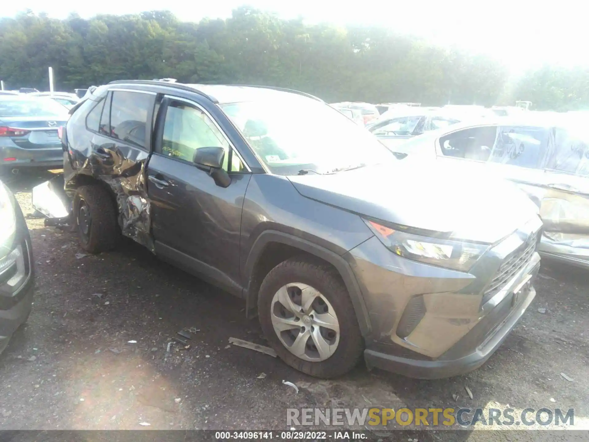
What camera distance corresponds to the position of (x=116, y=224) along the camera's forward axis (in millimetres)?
4508

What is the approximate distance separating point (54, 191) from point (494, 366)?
18.6 ft

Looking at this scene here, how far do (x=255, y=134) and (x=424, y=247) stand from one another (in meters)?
1.49

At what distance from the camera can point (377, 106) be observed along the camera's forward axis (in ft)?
69.3

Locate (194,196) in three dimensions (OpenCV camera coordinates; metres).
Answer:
(-0.74, -0.18, 3.24)

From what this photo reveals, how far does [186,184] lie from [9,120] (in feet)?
19.3

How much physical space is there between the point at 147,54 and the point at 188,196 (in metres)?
76.6

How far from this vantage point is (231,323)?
3.51 m

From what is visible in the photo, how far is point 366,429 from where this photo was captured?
2.47 metres

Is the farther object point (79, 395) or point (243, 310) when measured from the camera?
point (243, 310)

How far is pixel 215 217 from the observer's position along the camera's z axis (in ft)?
10.2

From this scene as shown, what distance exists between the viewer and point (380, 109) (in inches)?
819

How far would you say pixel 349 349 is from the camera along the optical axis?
2.55 m

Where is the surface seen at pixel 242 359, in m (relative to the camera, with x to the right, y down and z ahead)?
(-0.36, 0.95, 3.04)

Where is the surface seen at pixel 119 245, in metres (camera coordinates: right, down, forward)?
(-1.91, 0.26, 4.83)

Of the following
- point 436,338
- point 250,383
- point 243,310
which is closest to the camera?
point 436,338

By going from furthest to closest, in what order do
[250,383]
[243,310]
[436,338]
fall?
[243,310] → [250,383] → [436,338]

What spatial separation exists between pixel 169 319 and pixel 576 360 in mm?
3039

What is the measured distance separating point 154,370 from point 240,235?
1045 mm

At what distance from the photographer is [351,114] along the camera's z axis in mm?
10922

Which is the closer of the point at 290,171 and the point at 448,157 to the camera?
the point at 290,171

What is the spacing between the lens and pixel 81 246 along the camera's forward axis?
489 cm
